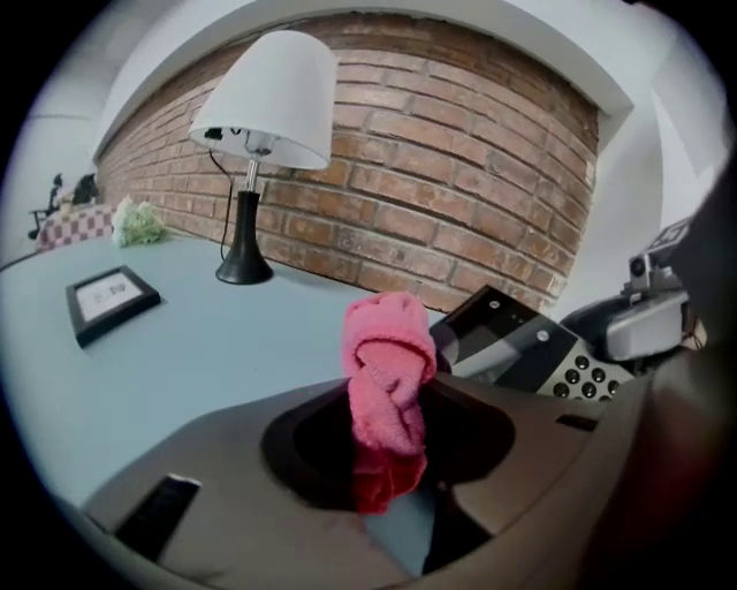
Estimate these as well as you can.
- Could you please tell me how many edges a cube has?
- Twelve edges
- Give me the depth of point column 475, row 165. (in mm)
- ~250 mm.
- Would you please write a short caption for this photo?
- A gripper holds up a bunched pink fabric item near a brick wall.
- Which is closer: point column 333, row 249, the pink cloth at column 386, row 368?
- The pink cloth at column 386, row 368.
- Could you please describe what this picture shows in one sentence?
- A fisheye view shows a gripper holding a pink cloth over a light blue surface, with a white-shaded lamp, a black picture frame and a brick wall behind.
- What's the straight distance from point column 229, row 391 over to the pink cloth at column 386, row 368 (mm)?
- ~116 mm.
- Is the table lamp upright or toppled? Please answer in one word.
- Upright
